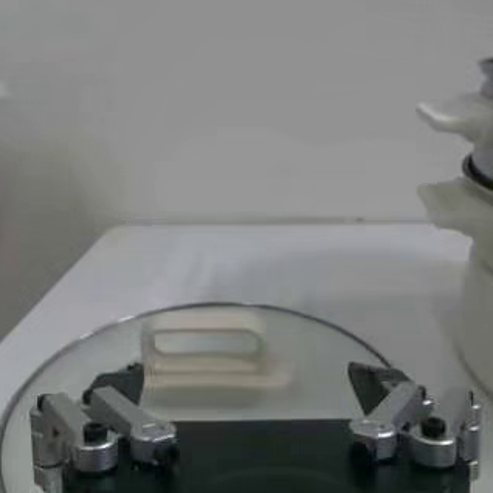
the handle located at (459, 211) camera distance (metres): 0.318
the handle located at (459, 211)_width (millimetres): 30
